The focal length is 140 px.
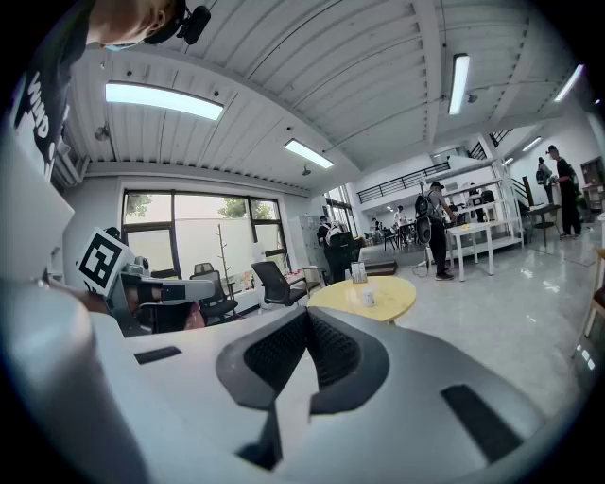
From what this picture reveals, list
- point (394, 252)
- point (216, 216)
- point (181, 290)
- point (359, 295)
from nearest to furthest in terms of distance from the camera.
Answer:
point (181, 290)
point (359, 295)
point (216, 216)
point (394, 252)

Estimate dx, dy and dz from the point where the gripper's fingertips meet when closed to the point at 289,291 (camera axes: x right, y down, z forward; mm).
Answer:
(-196, 607, 1576)

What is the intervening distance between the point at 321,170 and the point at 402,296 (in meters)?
3.680

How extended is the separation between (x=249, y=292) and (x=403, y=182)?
6749mm

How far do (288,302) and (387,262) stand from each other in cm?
277.1

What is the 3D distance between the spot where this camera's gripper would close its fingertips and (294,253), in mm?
3776

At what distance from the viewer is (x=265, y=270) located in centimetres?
173.1

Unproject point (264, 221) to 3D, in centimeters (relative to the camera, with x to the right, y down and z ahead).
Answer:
(-112.5, -44.3, 370.8)

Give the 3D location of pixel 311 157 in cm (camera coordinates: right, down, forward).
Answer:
(9.2, -141.7, 229.5)

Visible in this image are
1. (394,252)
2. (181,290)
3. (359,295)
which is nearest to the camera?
(181,290)

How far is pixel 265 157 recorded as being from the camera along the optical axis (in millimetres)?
2562

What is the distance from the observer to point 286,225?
3990 millimetres

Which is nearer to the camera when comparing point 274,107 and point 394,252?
point 274,107

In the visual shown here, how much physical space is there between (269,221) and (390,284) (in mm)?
3510

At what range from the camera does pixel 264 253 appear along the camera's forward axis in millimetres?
2820

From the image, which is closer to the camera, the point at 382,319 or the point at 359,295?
the point at 382,319

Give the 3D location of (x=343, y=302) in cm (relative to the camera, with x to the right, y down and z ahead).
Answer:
(20.0, 34.2, 70.9)

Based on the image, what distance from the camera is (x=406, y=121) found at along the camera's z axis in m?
1.927

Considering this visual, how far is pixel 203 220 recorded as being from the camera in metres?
2.612

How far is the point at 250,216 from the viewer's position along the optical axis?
3.416 metres

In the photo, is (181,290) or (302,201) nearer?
(181,290)

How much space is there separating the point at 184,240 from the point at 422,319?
3863 mm

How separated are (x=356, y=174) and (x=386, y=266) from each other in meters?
2.629

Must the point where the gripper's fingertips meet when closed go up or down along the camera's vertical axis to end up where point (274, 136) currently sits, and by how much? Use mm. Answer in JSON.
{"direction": "up", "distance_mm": 1757}

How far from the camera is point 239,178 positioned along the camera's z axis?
9.561 feet

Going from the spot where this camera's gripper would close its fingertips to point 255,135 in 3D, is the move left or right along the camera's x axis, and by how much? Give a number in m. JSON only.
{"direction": "left", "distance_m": 0.806}

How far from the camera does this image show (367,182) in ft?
19.469
